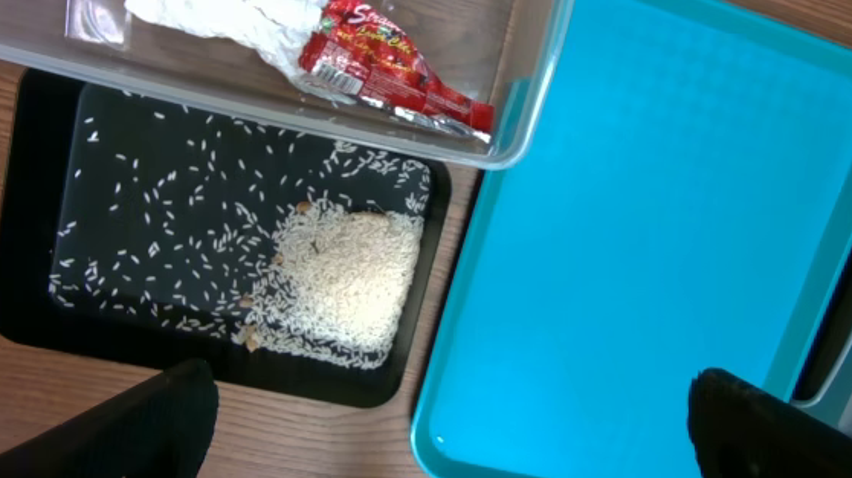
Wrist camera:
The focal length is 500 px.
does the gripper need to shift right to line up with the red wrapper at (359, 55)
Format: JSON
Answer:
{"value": false}
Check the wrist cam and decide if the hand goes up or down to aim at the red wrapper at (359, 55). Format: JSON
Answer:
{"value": "up"}
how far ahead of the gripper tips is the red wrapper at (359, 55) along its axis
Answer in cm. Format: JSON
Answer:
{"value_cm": 26.5}
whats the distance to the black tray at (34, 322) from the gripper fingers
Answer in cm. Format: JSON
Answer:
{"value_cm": 38.8}
